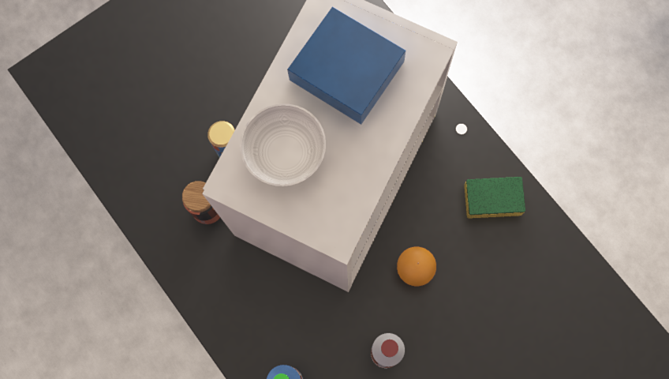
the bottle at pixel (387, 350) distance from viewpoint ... 1.39 m.
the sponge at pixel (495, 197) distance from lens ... 1.60 m.
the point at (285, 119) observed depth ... 1.30 m.
